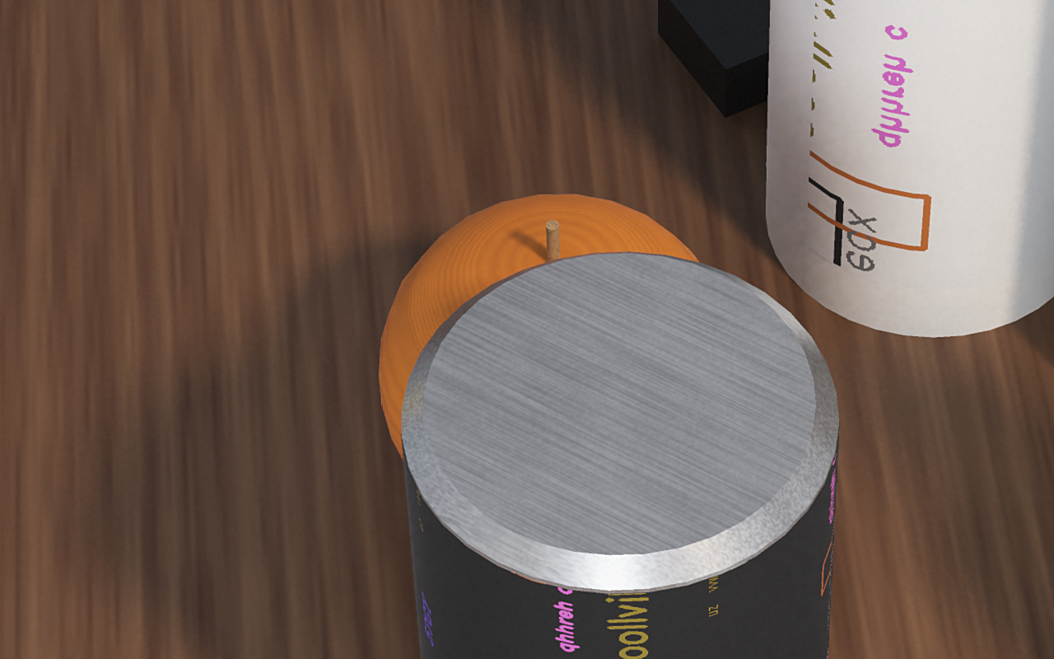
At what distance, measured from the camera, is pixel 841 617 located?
74.8 centimetres

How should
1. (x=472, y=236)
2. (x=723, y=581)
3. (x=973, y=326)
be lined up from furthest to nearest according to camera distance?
(x=973, y=326)
(x=472, y=236)
(x=723, y=581)

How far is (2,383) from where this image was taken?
2.605ft

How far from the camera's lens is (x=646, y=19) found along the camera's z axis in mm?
858

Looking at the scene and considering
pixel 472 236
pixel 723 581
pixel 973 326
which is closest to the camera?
pixel 723 581

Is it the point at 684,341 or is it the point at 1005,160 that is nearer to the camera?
the point at 684,341

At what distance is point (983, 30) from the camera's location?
0.727m

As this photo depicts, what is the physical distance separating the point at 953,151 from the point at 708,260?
7.7 cm

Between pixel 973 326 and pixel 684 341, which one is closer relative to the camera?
pixel 684 341

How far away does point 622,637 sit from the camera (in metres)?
0.632

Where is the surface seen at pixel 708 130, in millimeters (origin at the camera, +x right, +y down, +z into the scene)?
(40, -43, 835)

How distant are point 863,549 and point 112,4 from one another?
226 mm

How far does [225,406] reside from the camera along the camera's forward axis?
78.8 centimetres

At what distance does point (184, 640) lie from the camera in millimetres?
750

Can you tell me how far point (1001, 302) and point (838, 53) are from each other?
0.077m

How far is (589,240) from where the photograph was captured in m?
0.729

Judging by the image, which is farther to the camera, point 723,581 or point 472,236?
point 472,236

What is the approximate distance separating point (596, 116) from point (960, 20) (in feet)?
0.437

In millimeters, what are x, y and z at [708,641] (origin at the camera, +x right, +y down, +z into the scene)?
(30, 52, 638)

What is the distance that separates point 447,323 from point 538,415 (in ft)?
0.091

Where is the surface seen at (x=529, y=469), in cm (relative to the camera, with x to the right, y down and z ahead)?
(0.0, 2.3, 63.4)

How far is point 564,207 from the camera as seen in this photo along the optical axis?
0.738 metres

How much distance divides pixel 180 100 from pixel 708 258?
125 millimetres
